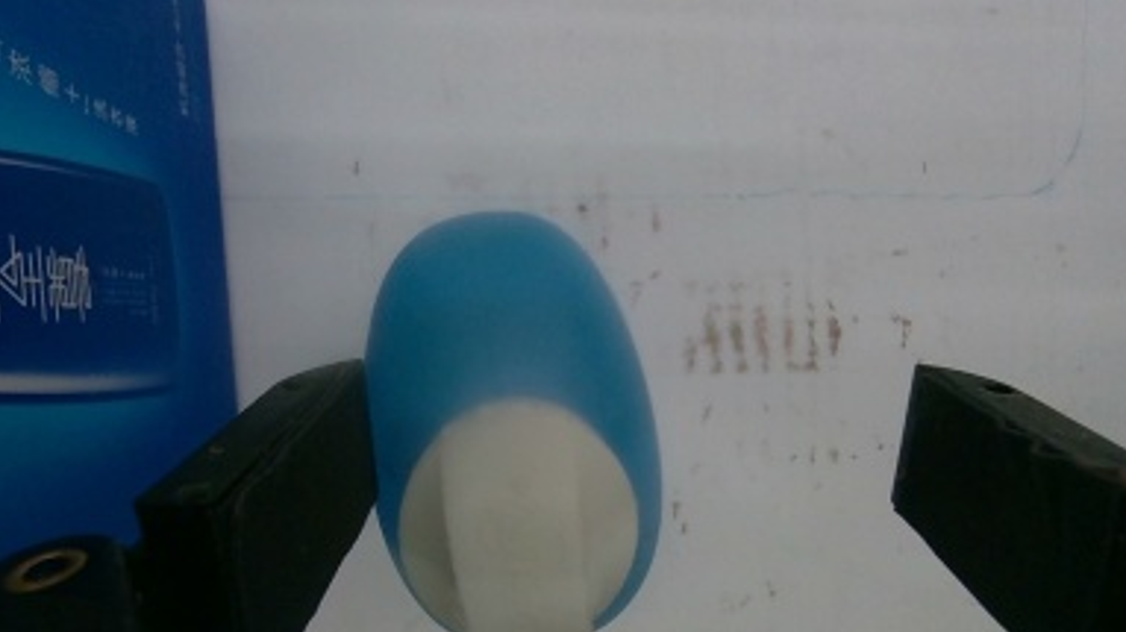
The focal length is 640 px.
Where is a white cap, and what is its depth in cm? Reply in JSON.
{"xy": [521, 518], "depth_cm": 8.0}
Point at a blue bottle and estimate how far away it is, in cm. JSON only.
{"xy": [513, 410], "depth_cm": 9.2}
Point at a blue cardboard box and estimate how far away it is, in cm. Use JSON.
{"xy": [92, 392], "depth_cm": 17.1}
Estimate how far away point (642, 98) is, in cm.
27.0
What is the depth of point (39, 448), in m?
0.153
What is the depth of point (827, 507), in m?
0.291
